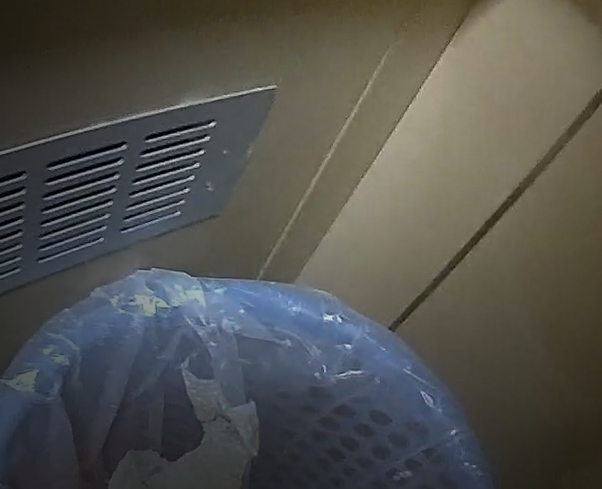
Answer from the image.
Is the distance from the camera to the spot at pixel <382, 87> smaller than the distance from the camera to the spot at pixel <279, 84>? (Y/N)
N
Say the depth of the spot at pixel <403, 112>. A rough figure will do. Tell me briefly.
Around 35 cm.
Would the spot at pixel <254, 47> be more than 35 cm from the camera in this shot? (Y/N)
N
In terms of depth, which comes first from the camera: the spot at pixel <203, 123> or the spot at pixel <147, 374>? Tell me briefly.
The spot at pixel <203, 123>, I think.
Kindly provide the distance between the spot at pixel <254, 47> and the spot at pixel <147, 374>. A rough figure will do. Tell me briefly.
Roughly 16 cm in a straight line.
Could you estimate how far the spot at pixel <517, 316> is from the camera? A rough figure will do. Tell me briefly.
Roughly 33 cm from the viewpoint.
